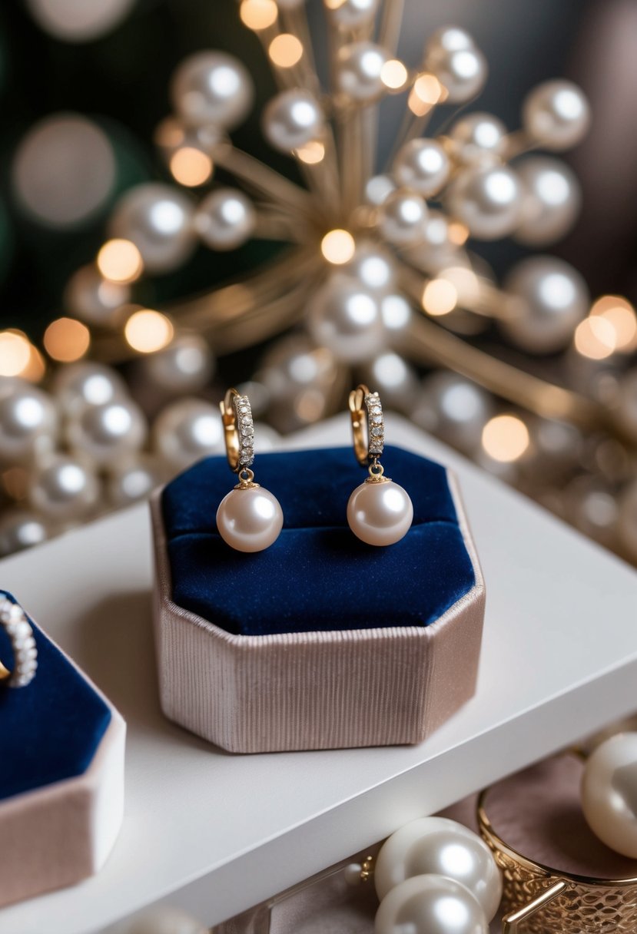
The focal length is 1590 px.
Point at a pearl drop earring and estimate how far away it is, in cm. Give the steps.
Position in the image: (247, 498)
Endpoints: (232, 389), (254, 550)
Apparent size = √((254 - 232)² + (550 - 389)²) = 162 px
Actual size ≈ 2.5 cm
Depth = focal length · actual size / apparent size = 1590 · 2.5 / 162 = 24.5 cm
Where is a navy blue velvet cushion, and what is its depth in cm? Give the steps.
Position in the image: (316, 548)
Endpoints: (167, 545), (467, 554)
Apparent size = √((467 - 167)² + (554 - 545)²) = 300 px
Actual size ≈ 4.7 cm
Depth = focal length · actual size / apparent size = 1590 · 4.7 / 300 = 24.9 cm
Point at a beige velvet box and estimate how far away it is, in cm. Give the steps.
Position in the image: (311, 665)
Endpoints: (157, 654), (476, 674)
Apparent size = √((476 - 157)² + (674 - 654)²) = 320 px
Actual size ≈ 4.8 cm
Depth = focal length · actual size / apparent size = 1590 · 4.8 / 320 = 23.9 cm
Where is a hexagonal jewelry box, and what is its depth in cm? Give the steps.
Position in the image: (314, 610)
Endpoints: (154, 613), (482, 607)
Apparent size = √((482 - 154)² + (613 - 607)²) = 328 px
Actual size ≈ 5.0 cm
Depth = focal length · actual size / apparent size = 1590 · 5.0 / 328 = 24.2 cm
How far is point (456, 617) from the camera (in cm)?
24.1
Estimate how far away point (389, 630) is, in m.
0.24
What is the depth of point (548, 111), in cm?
32.8
